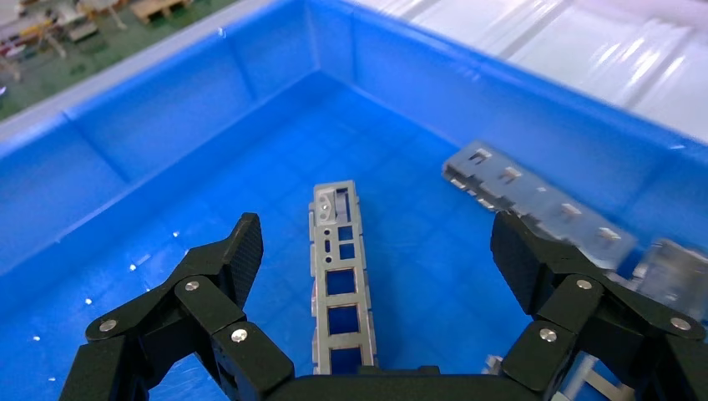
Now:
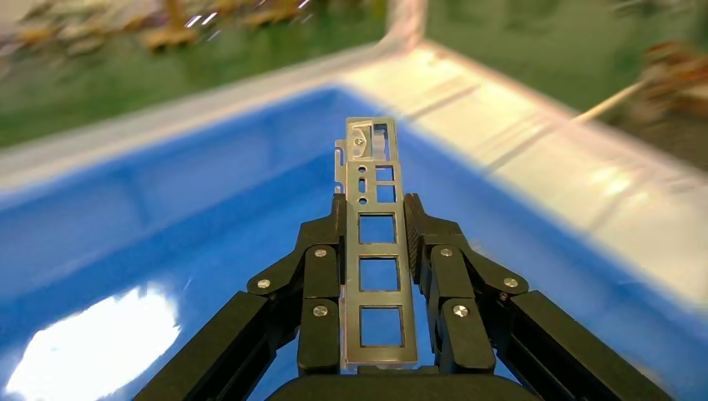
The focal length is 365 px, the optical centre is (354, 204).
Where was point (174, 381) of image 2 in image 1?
on the gripper
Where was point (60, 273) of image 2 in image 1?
[46, 233]
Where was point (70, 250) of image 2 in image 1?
[47, 207]
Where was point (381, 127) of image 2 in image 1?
moved
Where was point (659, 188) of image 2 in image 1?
out of view
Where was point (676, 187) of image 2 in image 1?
out of view
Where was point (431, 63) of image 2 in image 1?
out of view
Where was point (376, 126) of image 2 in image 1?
moved
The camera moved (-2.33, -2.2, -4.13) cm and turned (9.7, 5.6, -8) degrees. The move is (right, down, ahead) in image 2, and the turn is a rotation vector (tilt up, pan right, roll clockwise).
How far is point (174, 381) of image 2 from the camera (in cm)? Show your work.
Match in image 1: it moves with the camera, so can't triangulate
Estimated depth ≈ 7.4 cm
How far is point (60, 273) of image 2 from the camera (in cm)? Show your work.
Match in image 1: (46, 233)
Lens distortion: small
With the camera's turn undone = (46, 233) rotated by (-9.7, -5.6, 8) degrees = (-33, 251)
Shift in x = -33 - 60 = -93 px
Pixels from centre = -33 - 354 = -387 px
Depth = (focal length × move right - pixels from centre × move ahead) / shift = (365 × (-2.33) - (-387) × (-4.13)) / (-93) = (-850.45 - 1598.31) / (-93) = -2448.76 / (-93) = 26.3 cm
